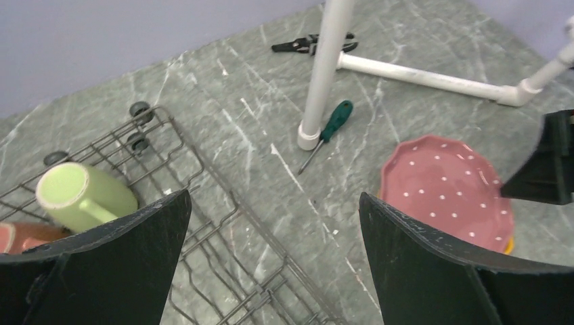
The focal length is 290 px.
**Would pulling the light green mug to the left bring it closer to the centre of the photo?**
no

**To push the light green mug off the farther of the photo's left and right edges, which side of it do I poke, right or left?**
left

